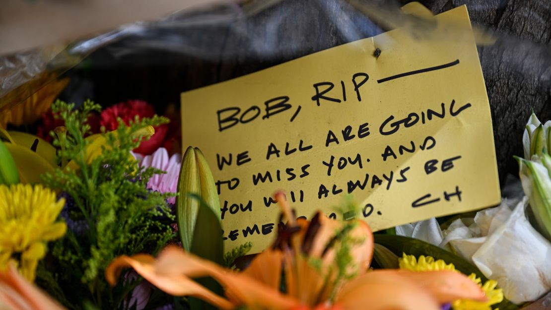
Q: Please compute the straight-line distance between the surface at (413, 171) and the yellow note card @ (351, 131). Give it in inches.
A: 2.1
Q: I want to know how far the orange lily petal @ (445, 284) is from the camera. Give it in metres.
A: 0.364
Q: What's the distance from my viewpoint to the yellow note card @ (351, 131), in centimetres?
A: 50.0
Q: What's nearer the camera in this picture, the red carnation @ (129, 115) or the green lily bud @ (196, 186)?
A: green lily bud
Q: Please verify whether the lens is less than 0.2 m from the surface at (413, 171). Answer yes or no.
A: No.
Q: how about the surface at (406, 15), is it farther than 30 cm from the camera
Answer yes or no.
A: Yes.
